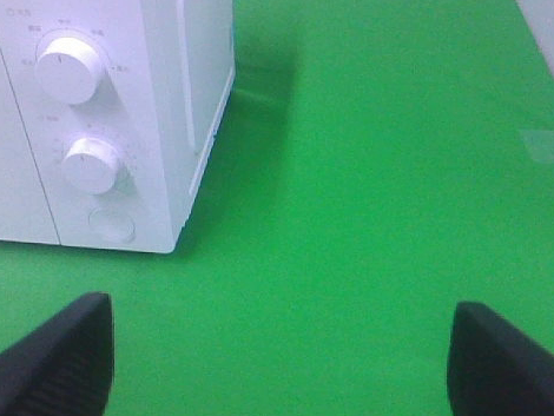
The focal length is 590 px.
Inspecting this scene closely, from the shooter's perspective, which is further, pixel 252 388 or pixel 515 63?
pixel 515 63

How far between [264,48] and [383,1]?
227 millimetres

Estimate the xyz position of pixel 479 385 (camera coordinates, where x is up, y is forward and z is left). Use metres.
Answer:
(-0.032, 0.108, -0.037)

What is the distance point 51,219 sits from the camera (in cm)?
45.6

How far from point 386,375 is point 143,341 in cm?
17.3

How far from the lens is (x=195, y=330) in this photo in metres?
0.438

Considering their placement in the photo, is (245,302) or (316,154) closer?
(245,302)

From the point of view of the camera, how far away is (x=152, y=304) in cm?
45.5

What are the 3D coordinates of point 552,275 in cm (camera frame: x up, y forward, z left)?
(-5.4, 48.1, -22.4)

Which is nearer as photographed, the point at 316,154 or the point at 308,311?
the point at 308,311

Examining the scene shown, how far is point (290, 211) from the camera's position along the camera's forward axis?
1.741ft

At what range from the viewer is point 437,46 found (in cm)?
76.3

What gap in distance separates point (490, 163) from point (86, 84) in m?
0.405

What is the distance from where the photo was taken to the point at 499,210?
537mm

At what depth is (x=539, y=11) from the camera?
773 millimetres

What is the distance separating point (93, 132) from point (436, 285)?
0.284 m

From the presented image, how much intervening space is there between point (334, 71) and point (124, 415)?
0.473 m

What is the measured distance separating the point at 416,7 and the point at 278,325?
0.590m

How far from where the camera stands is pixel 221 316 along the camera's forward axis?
1.467 ft

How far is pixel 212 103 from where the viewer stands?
0.555m

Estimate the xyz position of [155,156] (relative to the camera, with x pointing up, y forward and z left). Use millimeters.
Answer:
(36, 404, 84)

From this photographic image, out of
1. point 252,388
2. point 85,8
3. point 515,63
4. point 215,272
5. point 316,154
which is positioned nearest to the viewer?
point 85,8

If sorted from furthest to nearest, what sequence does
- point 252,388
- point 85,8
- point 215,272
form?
point 215,272
point 252,388
point 85,8
